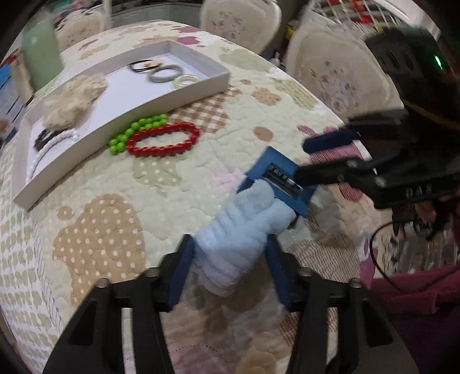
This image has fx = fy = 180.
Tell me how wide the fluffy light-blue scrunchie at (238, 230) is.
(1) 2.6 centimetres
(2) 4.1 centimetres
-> (2)
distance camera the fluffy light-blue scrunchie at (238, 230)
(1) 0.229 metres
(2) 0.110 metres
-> (2)
